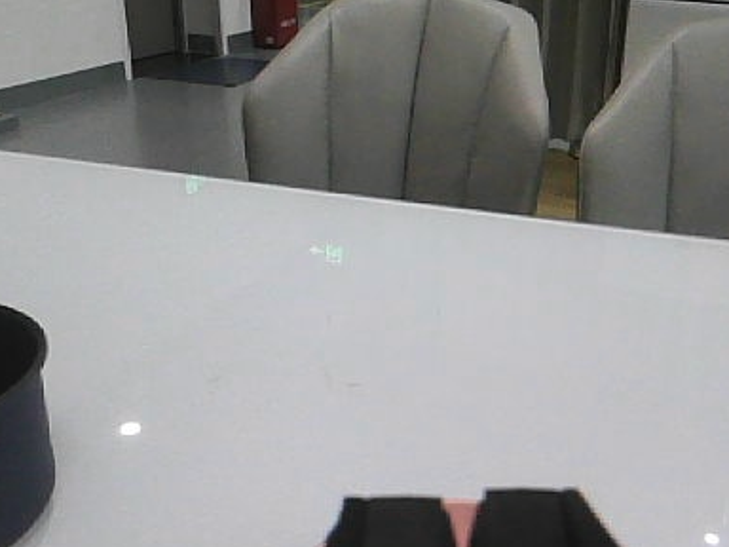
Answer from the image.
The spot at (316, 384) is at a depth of 62.3cm.
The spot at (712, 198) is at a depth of 125.9cm.
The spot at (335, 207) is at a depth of 97.4cm.
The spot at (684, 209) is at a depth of 126.7cm.
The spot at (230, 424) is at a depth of 57.8cm.
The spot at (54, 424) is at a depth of 58.0cm.
